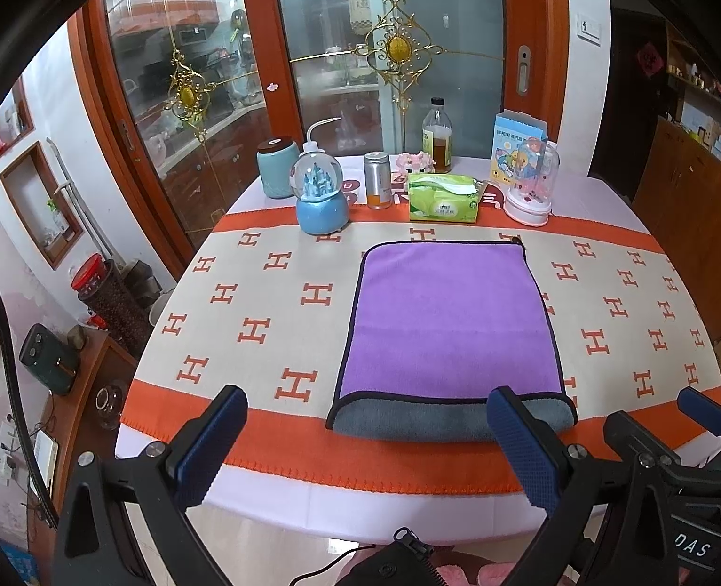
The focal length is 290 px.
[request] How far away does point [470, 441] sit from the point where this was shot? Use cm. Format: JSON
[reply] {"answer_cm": 27.3}
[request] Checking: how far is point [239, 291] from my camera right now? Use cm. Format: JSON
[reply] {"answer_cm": 46.7}
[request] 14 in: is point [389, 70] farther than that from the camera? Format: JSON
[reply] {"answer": true}
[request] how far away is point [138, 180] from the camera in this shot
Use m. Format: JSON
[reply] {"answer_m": 0.907}
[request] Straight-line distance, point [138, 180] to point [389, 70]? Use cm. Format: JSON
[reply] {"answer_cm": 107.6}
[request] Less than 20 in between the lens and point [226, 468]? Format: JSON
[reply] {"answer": true}
